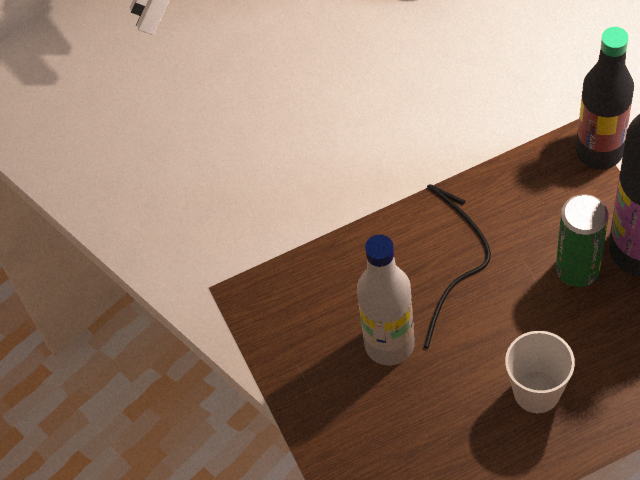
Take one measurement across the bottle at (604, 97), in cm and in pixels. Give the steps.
Real size: about 5.7 cm
Edge pixels: (582, 95), (631, 101)
Apparent size = sqrt((631 - 582)^2 + (101 - 95)^2) = 49 px
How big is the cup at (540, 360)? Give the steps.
Real size: about 8.9 cm
Edge pixels: (519, 403), (553, 334)
Apparent size = sqrt((553 - 519)^2 + (403 - 334)^2) = 77 px
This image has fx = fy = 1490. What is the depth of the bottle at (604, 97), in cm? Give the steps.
Distance from the camera = focal length * real size / apparent size = 1490 * 5.7 / 49 = 173.3 cm
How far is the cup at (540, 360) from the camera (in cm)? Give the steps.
Distance from the camera = focal length * real size / apparent size = 1490 * 8.9 / 77 = 172.2 cm
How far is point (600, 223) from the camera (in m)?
1.679
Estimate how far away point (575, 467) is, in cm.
167.8
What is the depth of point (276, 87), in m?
1.979
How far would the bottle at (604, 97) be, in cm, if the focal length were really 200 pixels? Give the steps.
Distance from the camera = focal length * real size / apparent size = 200 * 5.7 / 49 = 23.3 cm
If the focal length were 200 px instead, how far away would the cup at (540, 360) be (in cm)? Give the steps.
Distance from the camera = focal length * real size / apparent size = 200 * 8.9 / 77 = 23.1 cm
